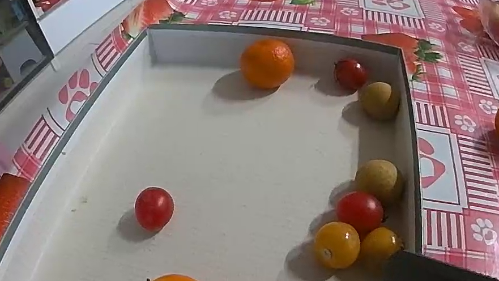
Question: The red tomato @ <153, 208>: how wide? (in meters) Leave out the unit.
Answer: 0.023

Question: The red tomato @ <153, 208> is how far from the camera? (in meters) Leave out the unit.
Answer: 0.182

